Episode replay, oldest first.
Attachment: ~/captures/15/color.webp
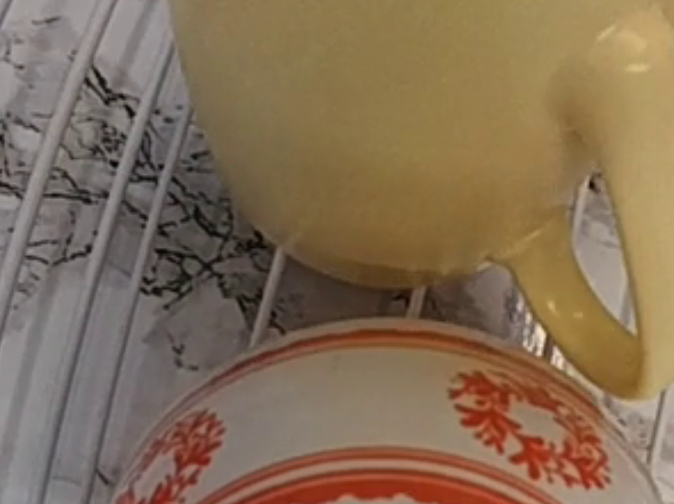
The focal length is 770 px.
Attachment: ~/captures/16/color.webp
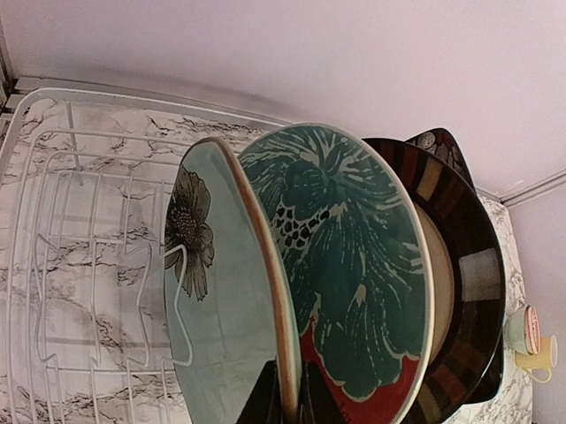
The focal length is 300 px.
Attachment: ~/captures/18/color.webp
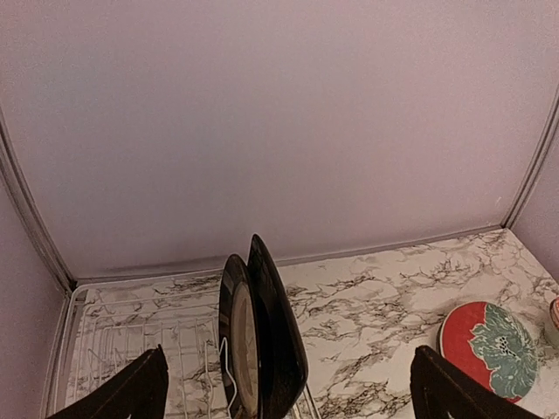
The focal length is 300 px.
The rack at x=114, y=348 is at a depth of 40.1 centimeters.
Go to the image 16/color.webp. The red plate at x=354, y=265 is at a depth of 14.5 centimeters.
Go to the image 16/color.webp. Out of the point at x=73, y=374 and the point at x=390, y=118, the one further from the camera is the point at x=390, y=118.
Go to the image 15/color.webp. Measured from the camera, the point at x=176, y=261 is 19.2 centimeters away.
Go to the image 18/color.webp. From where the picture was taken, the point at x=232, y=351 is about 36.0 centimeters away.
